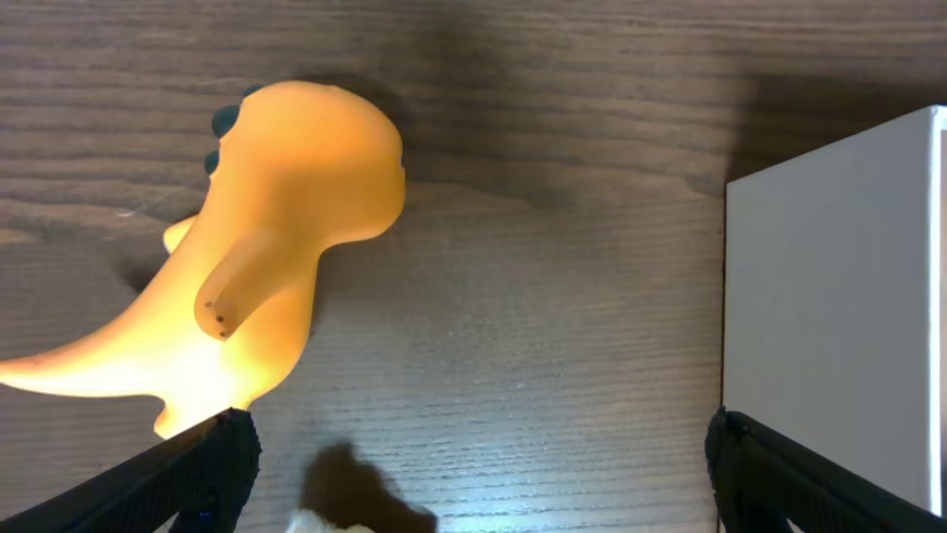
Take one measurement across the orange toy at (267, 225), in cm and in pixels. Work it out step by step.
Real size ~ 13.0 cm
Opposite edges: (121, 394), (372, 106)
Size in pixels = sqrt((372 - 121)**2 + (394 - 106)**2) = 382 px
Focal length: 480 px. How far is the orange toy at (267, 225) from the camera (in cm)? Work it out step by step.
Distance from the camera = focal length * real size / size in pixels = 480 * 13.0 / 382 = 16.3 cm
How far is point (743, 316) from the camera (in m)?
0.221
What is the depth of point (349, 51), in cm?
22.8
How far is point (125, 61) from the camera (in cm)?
21.7
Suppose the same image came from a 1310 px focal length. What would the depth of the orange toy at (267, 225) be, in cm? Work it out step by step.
Distance from the camera = focal length * real size / size in pixels = 1310 * 13.0 / 382 = 44.6 cm
